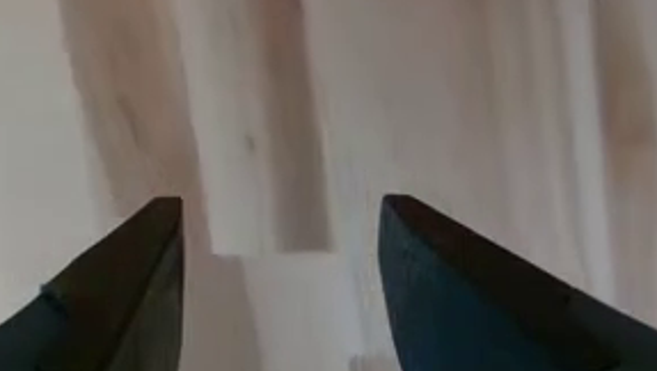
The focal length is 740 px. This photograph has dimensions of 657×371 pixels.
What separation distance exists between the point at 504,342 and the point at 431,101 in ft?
0.60

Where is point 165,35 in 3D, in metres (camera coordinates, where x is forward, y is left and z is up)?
(0.255, 0.058, 0.053)

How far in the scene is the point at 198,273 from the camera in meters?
0.28

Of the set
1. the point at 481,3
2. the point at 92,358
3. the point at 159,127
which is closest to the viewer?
the point at 92,358

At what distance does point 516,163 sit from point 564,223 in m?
0.03

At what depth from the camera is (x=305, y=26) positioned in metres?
0.25

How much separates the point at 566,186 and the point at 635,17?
2.25 inches

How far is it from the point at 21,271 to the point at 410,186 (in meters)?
0.15

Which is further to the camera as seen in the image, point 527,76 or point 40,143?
point 40,143

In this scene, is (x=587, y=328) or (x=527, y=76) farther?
(x=527, y=76)

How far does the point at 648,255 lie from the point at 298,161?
0.381 feet

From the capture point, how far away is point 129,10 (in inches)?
10.02

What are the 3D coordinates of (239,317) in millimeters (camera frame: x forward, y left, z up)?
(278, 34, -48)

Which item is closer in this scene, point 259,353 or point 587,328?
point 587,328

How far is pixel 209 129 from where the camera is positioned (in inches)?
10.32

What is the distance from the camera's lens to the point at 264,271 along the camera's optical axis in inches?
10.74

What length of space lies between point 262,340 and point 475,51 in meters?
0.13

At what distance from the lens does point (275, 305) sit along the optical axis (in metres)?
0.28

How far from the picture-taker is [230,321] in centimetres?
27.9

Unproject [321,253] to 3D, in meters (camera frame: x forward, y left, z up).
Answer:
(0.269, 0.004, -0.023)

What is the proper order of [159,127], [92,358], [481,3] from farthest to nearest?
[159,127], [481,3], [92,358]

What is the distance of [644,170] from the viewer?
25.0 cm

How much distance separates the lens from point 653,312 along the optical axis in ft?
0.86
